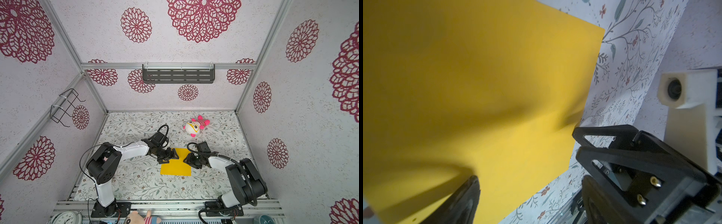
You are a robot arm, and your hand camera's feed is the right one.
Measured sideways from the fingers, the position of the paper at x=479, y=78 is 1.2in to the left.
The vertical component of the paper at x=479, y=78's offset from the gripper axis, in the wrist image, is 2.8in up.
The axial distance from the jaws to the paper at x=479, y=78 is 0.5in.
